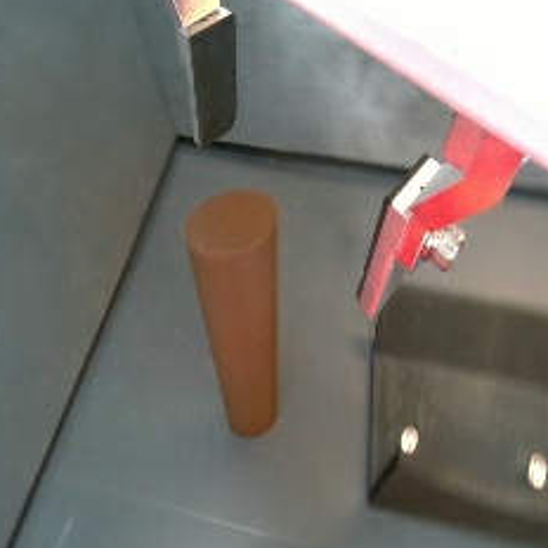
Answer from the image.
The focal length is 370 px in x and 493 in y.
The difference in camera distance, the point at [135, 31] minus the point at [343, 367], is 9.0 cm.
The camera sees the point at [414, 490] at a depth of 18.9 cm.
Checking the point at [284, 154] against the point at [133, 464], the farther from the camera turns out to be the point at [284, 154].
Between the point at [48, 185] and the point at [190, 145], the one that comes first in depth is the point at [48, 185].
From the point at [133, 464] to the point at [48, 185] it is 16.6 cm.
